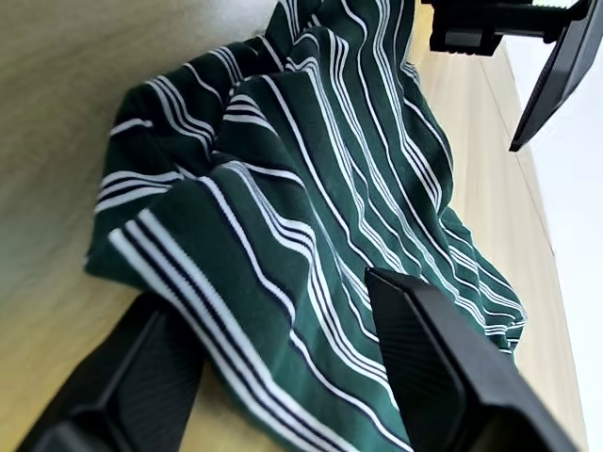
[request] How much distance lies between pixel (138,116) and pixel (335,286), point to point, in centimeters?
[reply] Around 10.3cm.
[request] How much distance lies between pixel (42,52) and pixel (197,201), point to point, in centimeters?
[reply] Around 8.2cm.
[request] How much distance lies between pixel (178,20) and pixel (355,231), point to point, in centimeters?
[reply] Around 12.8cm.
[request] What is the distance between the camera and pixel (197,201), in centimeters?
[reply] Around 7.1cm.
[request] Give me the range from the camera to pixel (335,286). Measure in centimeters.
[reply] Around 13.2cm.
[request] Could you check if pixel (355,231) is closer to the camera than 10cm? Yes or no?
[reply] No.
